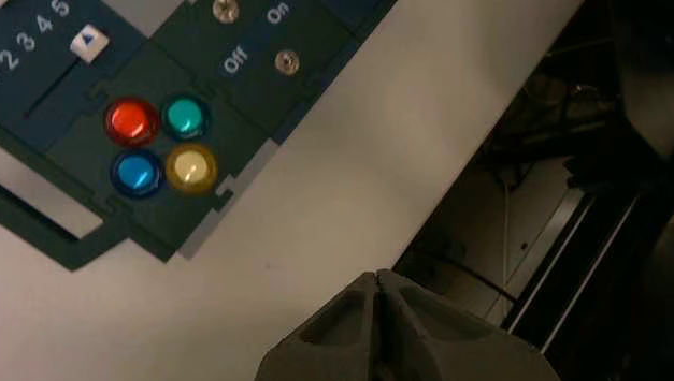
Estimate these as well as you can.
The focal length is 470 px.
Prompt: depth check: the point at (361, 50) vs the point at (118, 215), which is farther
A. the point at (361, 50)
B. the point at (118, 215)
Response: A.

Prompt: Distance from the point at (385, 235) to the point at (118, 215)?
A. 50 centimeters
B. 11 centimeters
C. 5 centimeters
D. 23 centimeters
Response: D.

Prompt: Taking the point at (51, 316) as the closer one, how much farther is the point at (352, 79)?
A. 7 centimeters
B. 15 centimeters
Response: A.

